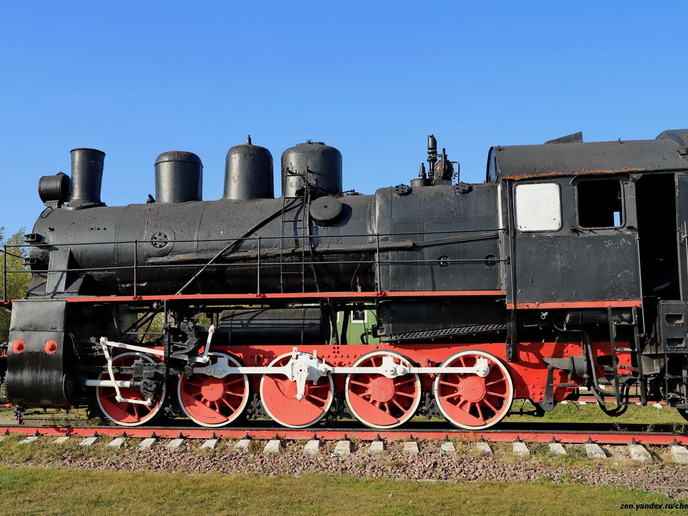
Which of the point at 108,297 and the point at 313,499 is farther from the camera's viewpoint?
the point at 108,297

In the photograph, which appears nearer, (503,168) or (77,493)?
(77,493)

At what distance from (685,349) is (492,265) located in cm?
270

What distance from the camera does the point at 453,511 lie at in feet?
20.3

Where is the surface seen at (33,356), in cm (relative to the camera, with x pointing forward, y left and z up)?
(1002, 473, -150)

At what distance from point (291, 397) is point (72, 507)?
3980mm

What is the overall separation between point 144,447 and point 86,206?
466 cm

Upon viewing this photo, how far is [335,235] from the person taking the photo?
9.96m

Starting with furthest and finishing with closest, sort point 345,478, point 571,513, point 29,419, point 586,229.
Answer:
point 29,419
point 586,229
point 345,478
point 571,513

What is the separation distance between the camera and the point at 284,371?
9.68m

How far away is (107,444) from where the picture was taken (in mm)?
9271

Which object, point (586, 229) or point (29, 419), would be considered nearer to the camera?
point (586, 229)

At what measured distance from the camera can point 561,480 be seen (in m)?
7.38

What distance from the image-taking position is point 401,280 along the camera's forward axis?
9.58 m

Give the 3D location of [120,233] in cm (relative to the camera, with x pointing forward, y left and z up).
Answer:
(1085, 367, 40)

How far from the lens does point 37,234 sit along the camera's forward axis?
36.2 ft

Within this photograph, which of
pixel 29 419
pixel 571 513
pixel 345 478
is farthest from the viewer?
pixel 29 419

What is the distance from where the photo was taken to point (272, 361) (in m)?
9.99

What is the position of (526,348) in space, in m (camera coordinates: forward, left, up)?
(9.53, -2.63, -1.31)

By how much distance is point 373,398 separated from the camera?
965 cm

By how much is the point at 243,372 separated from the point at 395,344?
2.31 metres

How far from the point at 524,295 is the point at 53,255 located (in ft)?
24.6

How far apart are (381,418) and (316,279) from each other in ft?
7.61
